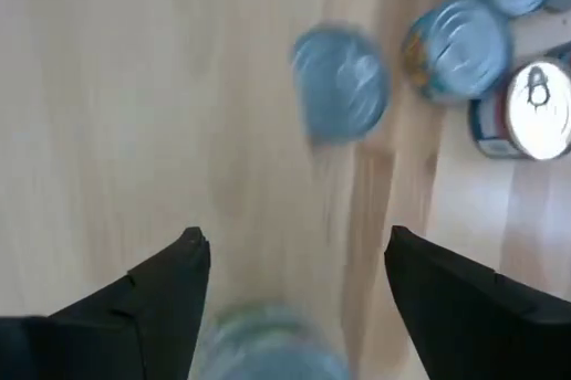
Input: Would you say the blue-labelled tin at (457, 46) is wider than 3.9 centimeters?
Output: yes
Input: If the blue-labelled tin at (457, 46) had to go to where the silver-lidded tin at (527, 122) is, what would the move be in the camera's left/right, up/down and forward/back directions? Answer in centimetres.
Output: 6.4 centimeters to the right / 5.9 centimeters down / 0.9 centimeters forward
